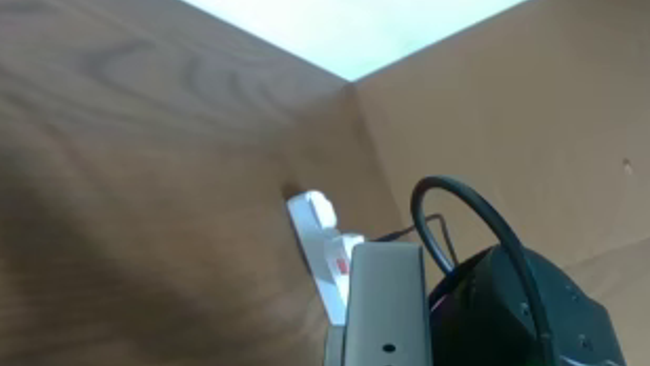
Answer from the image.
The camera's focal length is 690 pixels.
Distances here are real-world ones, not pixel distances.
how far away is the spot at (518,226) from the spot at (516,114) Around 17.5 centimeters.
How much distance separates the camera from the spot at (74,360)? It's roughly 38.5 centimeters from the lens.
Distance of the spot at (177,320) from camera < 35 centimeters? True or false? False.
